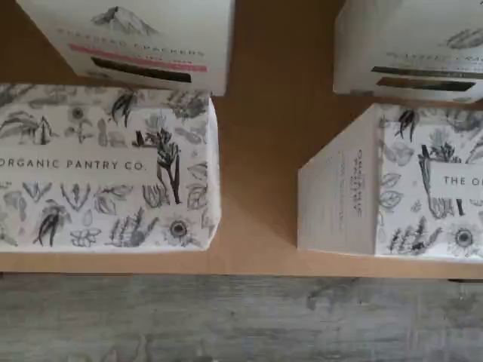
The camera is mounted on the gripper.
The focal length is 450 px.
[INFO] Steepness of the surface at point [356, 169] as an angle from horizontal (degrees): 89
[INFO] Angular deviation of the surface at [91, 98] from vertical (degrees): 55
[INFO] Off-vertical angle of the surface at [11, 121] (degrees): 86
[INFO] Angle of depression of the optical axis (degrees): 81
